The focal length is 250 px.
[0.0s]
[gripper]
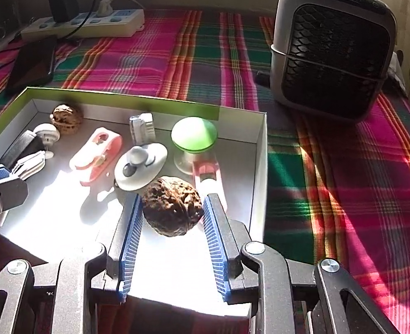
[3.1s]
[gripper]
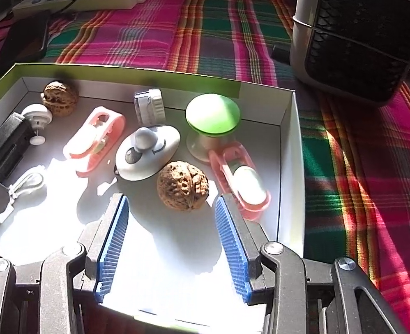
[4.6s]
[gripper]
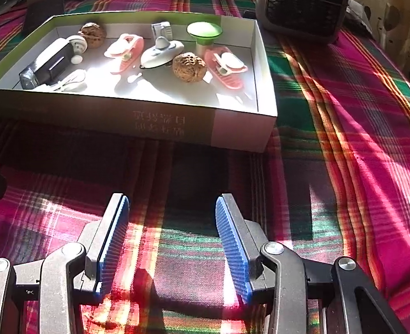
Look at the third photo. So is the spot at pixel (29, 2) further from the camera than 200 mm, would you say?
Yes.
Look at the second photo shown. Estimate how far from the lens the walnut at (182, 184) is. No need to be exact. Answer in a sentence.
In camera coordinates, the walnut at (182, 184) has a depth of 131 mm.
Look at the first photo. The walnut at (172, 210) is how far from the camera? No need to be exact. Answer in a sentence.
The distance from the camera to the walnut at (172, 210) is 111 mm.
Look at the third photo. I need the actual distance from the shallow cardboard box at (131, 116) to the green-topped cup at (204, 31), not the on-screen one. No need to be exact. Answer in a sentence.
The straight-line distance between the shallow cardboard box at (131, 116) and the green-topped cup at (204, 31) is 118 mm.
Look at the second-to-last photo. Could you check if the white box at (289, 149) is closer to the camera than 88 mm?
No.
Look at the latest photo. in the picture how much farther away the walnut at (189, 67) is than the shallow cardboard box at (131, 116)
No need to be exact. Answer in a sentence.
The depth of the walnut at (189, 67) exceeds that of the shallow cardboard box at (131, 116) by 38 mm.
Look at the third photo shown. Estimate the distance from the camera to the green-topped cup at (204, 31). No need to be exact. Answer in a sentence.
The green-topped cup at (204, 31) is at a depth of 209 mm.
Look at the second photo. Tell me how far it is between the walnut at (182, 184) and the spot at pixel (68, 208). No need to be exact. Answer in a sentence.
The direct distance between the walnut at (182, 184) and the spot at pixel (68, 208) works out to 76 mm.
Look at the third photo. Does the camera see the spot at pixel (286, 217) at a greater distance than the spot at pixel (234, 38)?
No.
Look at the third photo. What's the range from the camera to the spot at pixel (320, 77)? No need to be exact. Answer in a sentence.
The distance from the camera to the spot at pixel (320, 77) comes out to 239 mm.
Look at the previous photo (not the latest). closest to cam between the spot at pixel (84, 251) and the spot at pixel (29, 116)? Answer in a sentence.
Between the spot at pixel (84, 251) and the spot at pixel (29, 116), the one more in the foreground is the spot at pixel (84, 251).
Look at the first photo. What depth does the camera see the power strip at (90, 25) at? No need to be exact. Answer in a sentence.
Looking through the camera, the power strip at (90, 25) is about 339 mm away.
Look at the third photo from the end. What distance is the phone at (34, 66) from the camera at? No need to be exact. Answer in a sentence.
The camera is separated from the phone at (34, 66) by 285 mm.
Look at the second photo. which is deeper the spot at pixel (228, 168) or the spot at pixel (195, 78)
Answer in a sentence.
Comparing the spot at pixel (228, 168) with the spot at pixel (195, 78), the object at greater depth is the spot at pixel (195, 78).
